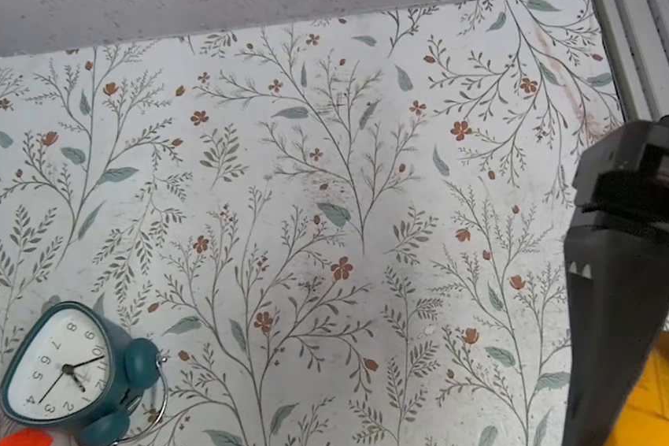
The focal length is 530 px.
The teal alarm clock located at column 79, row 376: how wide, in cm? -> ~9.3 centimetres
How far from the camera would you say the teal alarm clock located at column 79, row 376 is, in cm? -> ~38.0 centimetres
